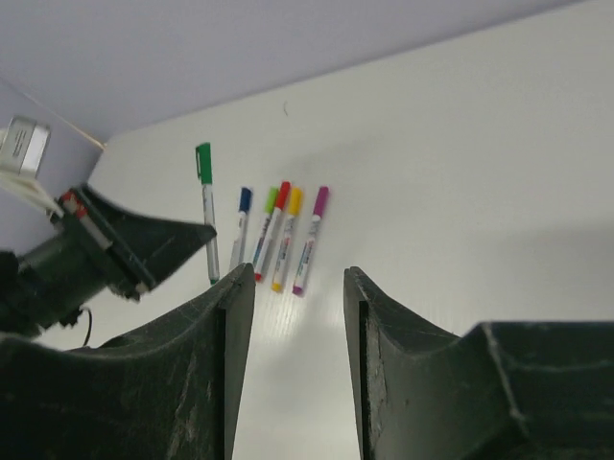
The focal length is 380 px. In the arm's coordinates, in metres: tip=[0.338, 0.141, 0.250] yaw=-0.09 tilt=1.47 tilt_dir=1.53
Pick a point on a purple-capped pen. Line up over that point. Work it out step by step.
Purple-capped pen: at (322, 194)
Spot straight below the gripper: (433, 379)
Gap right in the image ≈ -0.098 m
Gap up in the image ≈ 0.227 m
Image right, in the arm's axes = (cos(yaw), sin(yaw)) = (cos(-0.09), sin(-0.09)) = (0.996, -0.090)
Image up, in the arm's axes = (-sin(yaw), cos(yaw)) = (0.090, 0.996)
Move = gap right × image right + gap up × image up = -0.098 × (0.996, -0.090) + 0.227 × (0.090, 0.996) = (-0.077, 0.235) m
Goal = tip + move = (0.338, 0.141) + (-0.077, 0.235) = (0.261, 0.376) m
Distance to move = √((-0.077)² + 0.235²) = 0.247 m
Lined up before moving (within 0.02 m)? 0.247 ≥ 0.02, so no
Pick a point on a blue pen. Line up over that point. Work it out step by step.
Blue pen: at (246, 194)
Spot straight below the gripper: (433, 379)
Gap right in the image ≈ -0.217 m
Gap up in the image ≈ 0.267 m
Image right, in the arm's axes = (cos(yaw), sin(yaw)) = (cos(-0.09), sin(-0.09)) = (0.996, -0.090)
Image up, in the arm's axes = (-sin(yaw), cos(yaw)) = (0.090, 0.996)
Move = gap right × image right + gap up × image up = -0.217 × (0.996, -0.090) + 0.267 × (0.090, 0.996) = (-0.192, 0.285) m
Goal = tip + move = (0.338, 0.141) + (-0.192, 0.285) = (0.146, 0.426) m
Distance to move = √((-0.192)² + 0.285²) = 0.344 m
Lined up before moving (within 0.02 m)? 0.344 ≥ 0.02, so no
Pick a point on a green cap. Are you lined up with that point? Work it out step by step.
Green cap: at (203, 150)
Spot straight below the gripper: (433, 379)
Gap right in the image ≈ -0.153 m
Gap up in the image ≈ 0.194 m
Image right, in the arm's axes = (cos(yaw), sin(yaw)) = (cos(-0.09), sin(-0.09)) = (0.996, -0.090)
Image up, in the arm's axes = (-sin(yaw), cos(yaw)) = (0.090, 0.996)
Move = gap right × image right + gap up × image up = -0.153 × (0.996, -0.090) + 0.194 × (0.090, 0.996) = (-0.135, 0.207) m
Goal = tip + move = (0.338, 0.141) + (-0.135, 0.207) = (0.203, 0.348) m
Distance to move = √((-0.135)² + 0.207²) = 0.247 m
Lined up (within 0.02 m)? 0.247 ≥ 0.02, so no
